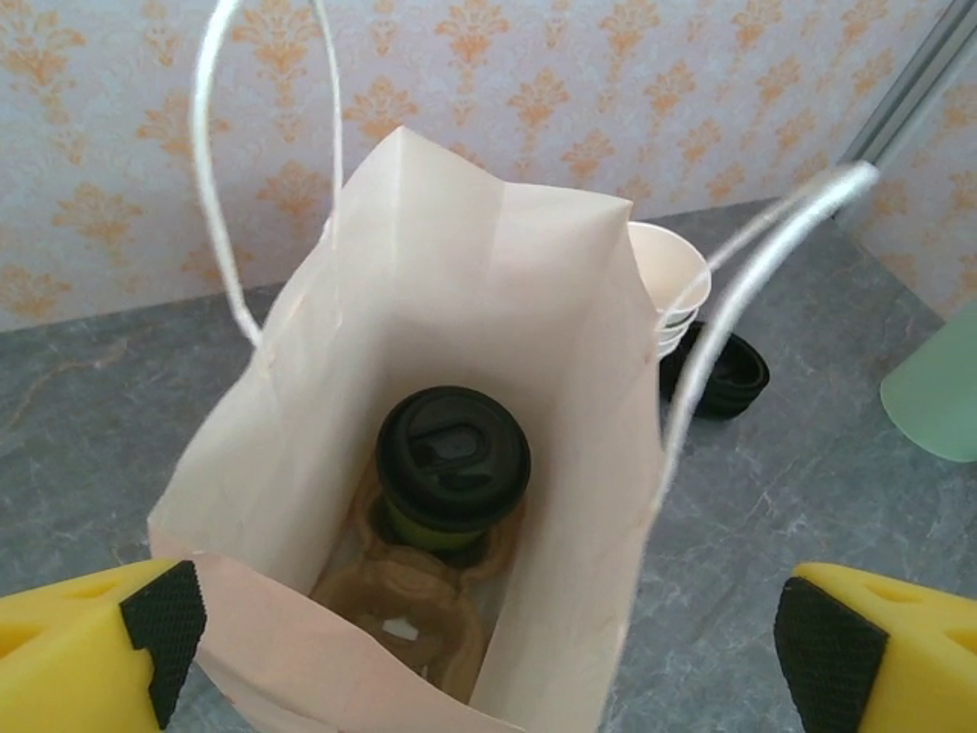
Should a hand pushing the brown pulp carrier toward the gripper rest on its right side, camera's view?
no
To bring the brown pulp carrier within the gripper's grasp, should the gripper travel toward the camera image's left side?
yes
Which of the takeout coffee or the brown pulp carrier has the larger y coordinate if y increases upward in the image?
the takeout coffee
